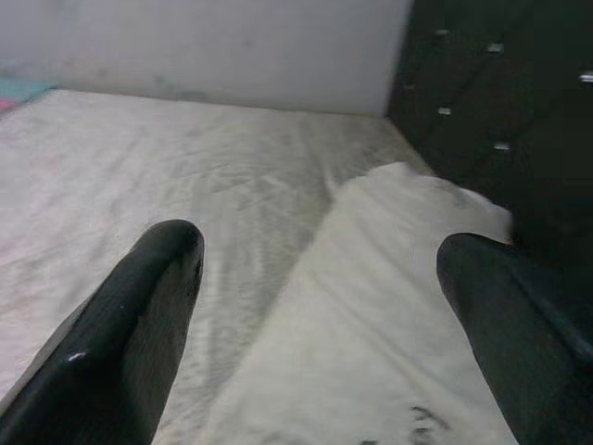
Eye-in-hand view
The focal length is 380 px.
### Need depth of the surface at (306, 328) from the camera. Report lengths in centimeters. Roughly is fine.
40 centimetres.

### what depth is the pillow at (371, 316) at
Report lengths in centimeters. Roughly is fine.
40 centimetres.

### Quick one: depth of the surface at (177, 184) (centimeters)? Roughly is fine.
86 centimetres.

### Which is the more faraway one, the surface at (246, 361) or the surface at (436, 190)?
The surface at (436, 190).

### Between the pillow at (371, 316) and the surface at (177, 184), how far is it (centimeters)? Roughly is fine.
61 centimetres.

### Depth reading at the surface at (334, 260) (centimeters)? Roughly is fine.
48 centimetres.

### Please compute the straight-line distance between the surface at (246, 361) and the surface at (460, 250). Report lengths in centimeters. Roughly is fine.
35 centimetres.

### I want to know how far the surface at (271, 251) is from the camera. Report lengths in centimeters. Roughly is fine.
71 centimetres.

